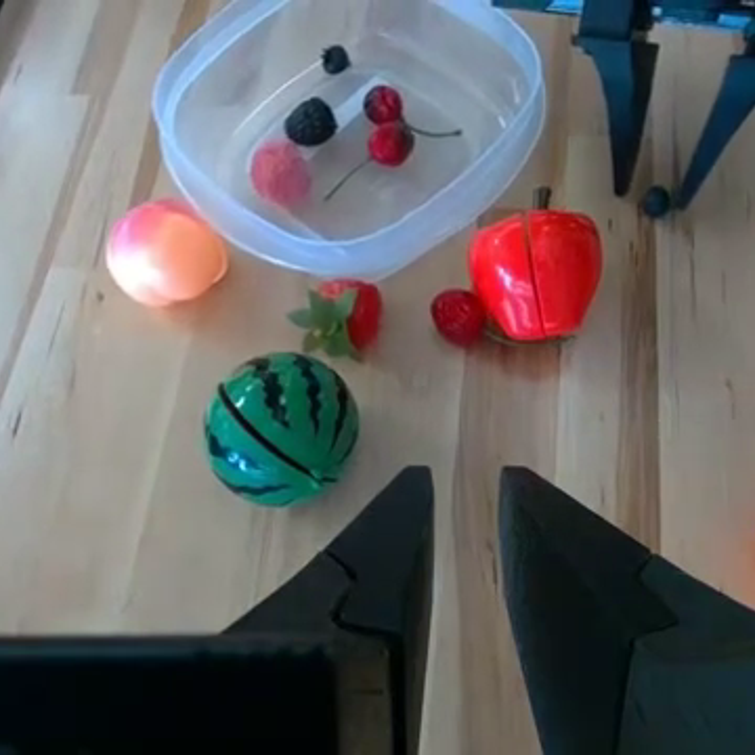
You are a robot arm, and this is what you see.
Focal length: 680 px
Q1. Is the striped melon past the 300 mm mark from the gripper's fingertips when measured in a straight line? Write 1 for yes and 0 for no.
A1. 0

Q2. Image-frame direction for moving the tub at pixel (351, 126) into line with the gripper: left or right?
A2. Right.

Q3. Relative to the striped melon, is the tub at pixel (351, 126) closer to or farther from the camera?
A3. Farther.

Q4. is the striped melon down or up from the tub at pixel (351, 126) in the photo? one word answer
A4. Down.

